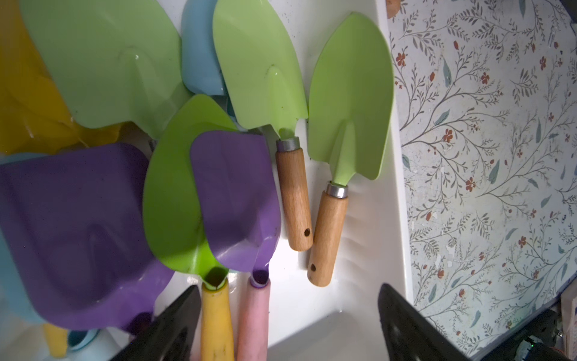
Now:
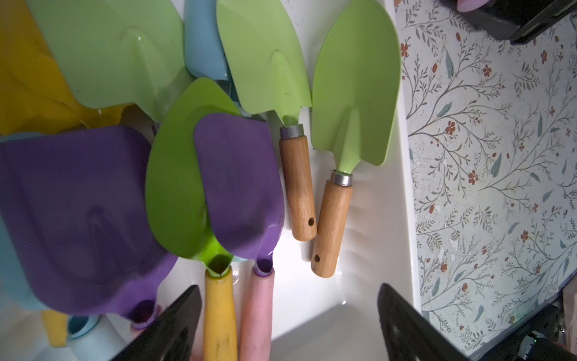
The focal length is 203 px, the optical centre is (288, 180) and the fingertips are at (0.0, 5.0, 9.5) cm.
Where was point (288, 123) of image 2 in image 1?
[284, 136]
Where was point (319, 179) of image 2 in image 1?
[315, 190]
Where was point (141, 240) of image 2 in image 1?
[139, 255]
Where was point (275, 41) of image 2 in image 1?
[271, 56]
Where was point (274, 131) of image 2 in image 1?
[271, 144]
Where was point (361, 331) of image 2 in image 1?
[358, 337]
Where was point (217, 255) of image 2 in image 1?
[213, 268]
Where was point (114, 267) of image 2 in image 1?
[111, 282]
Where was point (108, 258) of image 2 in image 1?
[106, 273]
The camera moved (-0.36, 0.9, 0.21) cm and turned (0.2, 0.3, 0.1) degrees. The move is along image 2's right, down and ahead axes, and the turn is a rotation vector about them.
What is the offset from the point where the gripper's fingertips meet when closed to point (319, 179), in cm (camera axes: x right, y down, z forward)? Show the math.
Same point in image 1: (315, 190)
Lens distortion: small, but non-square pixels can throw off triangulation
Depth ≈ 18.4 cm
Right of the camera = (x - centre x) × depth / focal length = (319 - 288) × 18.4 / 203 = 2.8 cm
Down from the camera = (y - centre y) × depth / focal length = (179 - 180) × 18.4 / 203 = -0.1 cm
Offset = (right, down, depth) - fingertips = (2.8, -0.1, 18.4) - (0.0, 5.0, 9.5) = (2.8, -5.1, 8.9) cm
If I closed now, would that point be between the fingertips? no
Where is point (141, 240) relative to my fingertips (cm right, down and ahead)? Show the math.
Same point in image 1: (139, 255)
Lens distortion: small
With the camera's turn undone = (139, 255) rotated by (-0.2, -0.3, -0.1) degrees = (137, 256)
Disparity in y = 256 - 240 = 16 px
Pixels from centre = 256 - 180 = 76 px
Depth = (focal length × move down - pixels from centre × move ahead) / disparity = (203 × 0.9 - 76 × 0.21) / 16 = (182.7 - 15.96) / 16 = 166.74 / 16 = 10.4 cm
Right of the camera ≈ -7.6 cm
Down from the camera ≈ 2.9 cm
Offset = (right, down, depth) - fingertips = (-7.6, 2.9, 10.4) - (0.0, 5.0, 9.5) = (-7.6, -2.1, 0.9) cm
If I closed now, would that point be between the fingertips? no
